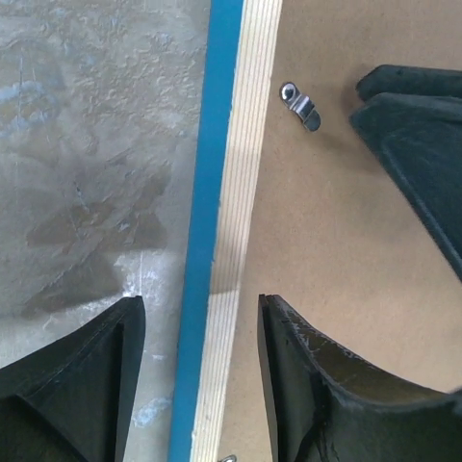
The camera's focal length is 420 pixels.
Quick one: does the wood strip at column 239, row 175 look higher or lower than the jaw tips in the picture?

higher

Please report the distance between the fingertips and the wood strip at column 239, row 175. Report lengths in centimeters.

5.1 cm

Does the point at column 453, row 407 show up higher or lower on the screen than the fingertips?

lower

